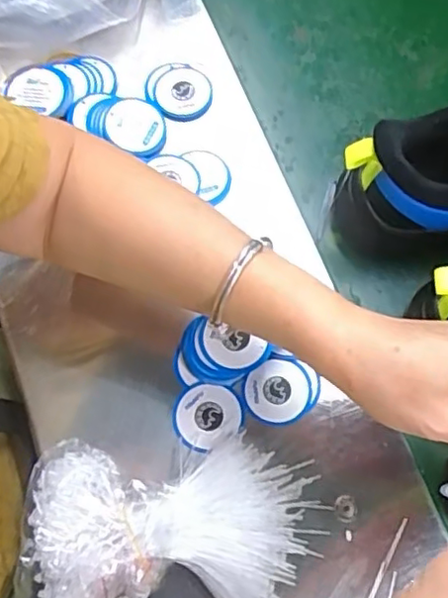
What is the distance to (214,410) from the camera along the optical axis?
43.9cm

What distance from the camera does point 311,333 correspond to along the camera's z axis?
326mm

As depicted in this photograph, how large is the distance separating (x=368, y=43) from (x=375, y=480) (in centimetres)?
40.3

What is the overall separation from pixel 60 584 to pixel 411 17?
56.5 cm

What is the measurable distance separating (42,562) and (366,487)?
8.29 inches

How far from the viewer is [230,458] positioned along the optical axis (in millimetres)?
415

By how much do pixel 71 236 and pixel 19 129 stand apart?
0.221 ft

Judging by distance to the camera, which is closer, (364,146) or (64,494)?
(64,494)

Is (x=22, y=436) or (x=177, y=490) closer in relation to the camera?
(x=177, y=490)

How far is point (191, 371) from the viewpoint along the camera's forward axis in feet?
1.462

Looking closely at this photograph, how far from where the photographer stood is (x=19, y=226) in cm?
37.4

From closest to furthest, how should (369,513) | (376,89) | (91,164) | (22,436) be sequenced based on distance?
(91,164) < (369,513) < (22,436) < (376,89)

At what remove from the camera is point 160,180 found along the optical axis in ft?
1.247

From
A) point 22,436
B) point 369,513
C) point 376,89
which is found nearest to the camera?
point 369,513

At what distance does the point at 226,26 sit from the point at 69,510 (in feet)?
1.453

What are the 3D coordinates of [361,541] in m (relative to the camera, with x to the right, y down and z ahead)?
(0.092, 0.161, 0.413)

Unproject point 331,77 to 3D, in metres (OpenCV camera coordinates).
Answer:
(0.099, -0.202, 0.568)

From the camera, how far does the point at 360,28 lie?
59.7cm

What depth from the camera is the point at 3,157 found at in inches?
12.93

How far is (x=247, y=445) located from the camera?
1.396 ft

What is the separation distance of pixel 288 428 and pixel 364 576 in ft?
0.352

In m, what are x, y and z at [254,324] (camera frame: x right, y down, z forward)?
(0.018, 0.014, 0.349)
